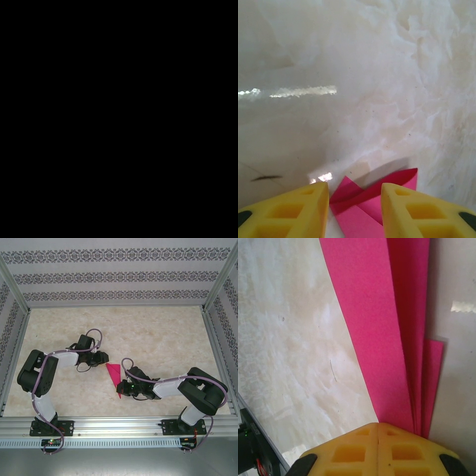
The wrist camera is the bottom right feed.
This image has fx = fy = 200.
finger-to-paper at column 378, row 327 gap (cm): 5.1
